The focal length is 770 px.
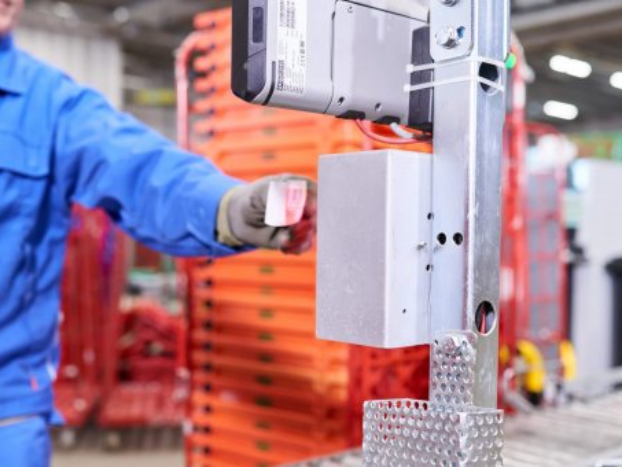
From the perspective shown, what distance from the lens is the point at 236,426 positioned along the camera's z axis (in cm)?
377

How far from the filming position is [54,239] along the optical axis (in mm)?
2179

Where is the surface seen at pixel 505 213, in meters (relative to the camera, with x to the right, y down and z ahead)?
(1.12, -0.11, 4.37)

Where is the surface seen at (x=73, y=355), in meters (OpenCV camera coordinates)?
(-2.08, 1.06, 6.76)

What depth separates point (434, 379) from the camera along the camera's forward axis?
128cm

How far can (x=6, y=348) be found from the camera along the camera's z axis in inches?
79.0

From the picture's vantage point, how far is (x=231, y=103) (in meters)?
3.74

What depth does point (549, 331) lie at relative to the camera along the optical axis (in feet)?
21.9

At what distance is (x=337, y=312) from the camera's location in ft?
4.31

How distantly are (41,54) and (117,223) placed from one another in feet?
32.3

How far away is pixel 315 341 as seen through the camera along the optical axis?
337 cm

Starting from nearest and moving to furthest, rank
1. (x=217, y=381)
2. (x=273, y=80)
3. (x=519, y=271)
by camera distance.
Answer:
(x=273, y=80) → (x=217, y=381) → (x=519, y=271)

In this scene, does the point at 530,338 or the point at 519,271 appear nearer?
the point at 519,271

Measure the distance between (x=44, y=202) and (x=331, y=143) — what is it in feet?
4.52

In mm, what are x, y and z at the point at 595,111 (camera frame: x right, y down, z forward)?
(6771, -2895, 18052)

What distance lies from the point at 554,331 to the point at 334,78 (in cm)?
585

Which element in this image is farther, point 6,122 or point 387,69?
point 6,122

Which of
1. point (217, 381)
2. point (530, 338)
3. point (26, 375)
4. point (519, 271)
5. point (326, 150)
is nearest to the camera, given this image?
point (26, 375)

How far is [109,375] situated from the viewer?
6.74 meters

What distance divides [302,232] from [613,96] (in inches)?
596

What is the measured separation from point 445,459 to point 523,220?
4950 mm

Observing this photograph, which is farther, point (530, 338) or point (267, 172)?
point (530, 338)

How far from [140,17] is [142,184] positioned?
359 inches
